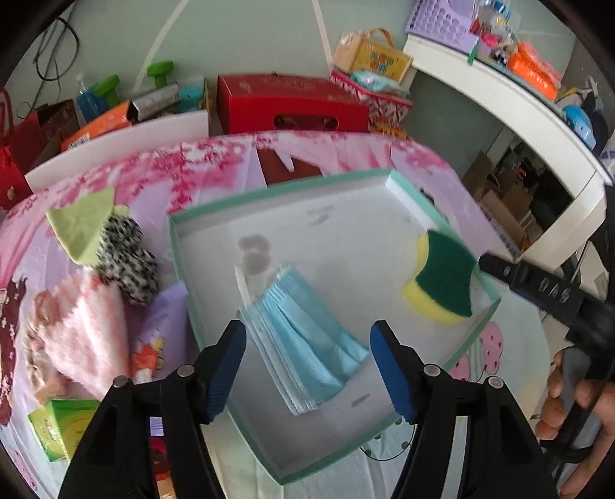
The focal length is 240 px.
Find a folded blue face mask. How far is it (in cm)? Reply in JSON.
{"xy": [303, 338], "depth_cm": 15.7}
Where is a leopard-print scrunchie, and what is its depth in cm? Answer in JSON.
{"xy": [127, 261], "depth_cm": 14.0}
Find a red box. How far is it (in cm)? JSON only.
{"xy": [288, 103], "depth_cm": 39.7}
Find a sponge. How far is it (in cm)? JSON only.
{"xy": [441, 280], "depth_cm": 20.5}
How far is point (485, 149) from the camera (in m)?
1.17
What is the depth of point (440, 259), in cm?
21.9
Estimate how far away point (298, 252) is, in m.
0.23
